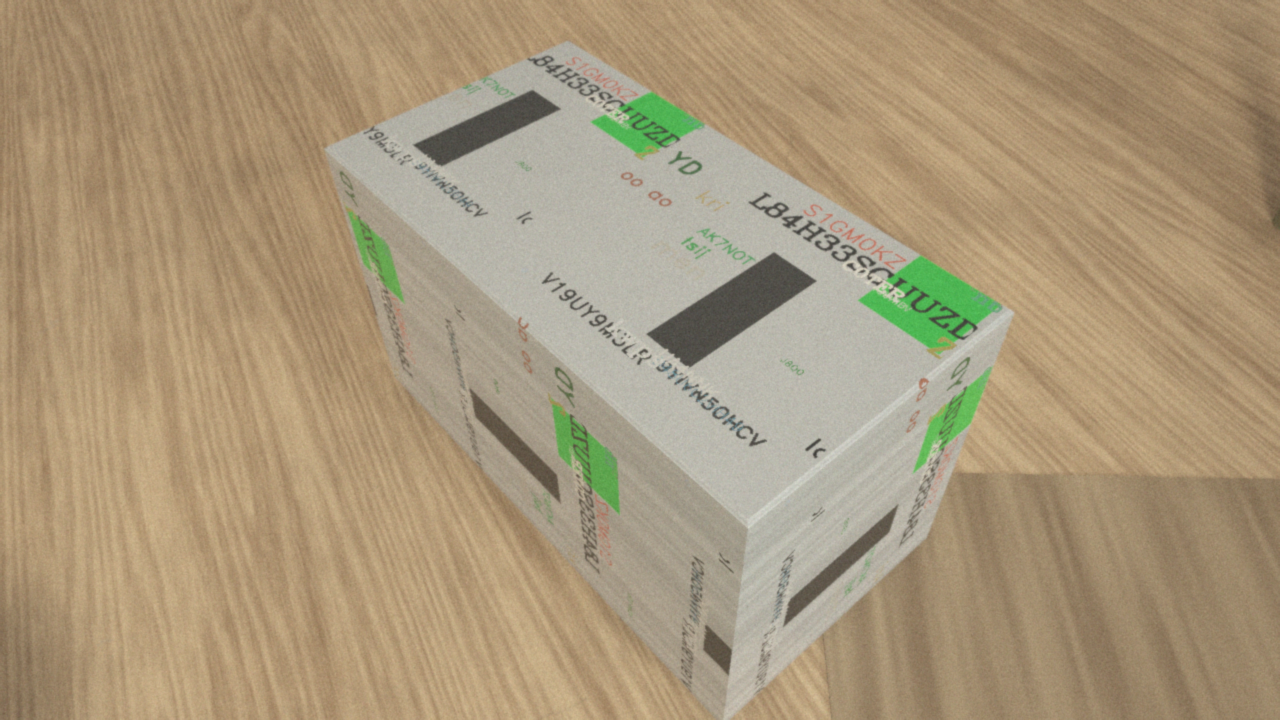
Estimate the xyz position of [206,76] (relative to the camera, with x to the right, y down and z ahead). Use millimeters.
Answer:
(-166, -109, 364)

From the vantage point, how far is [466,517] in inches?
8.95

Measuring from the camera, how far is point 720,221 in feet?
0.598

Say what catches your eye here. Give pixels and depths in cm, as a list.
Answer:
- box (667, 355): 15.9 cm

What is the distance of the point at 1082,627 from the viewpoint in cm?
20.5

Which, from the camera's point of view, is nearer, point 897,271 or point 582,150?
point 897,271

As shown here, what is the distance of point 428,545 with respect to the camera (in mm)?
222

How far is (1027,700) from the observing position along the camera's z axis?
0.194m

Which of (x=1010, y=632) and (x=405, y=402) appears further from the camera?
(x=405, y=402)

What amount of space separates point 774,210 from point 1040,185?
0.167m

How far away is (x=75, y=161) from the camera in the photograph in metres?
0.327

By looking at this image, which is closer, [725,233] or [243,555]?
[725,233]

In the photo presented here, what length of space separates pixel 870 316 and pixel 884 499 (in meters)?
0.036

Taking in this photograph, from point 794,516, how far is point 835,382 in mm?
23

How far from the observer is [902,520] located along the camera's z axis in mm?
195

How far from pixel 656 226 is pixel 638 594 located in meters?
0.073

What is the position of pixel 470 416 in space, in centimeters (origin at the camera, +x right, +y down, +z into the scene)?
(-3.9, 1.3, 21.9)

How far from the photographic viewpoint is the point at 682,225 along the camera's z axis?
0.182 m
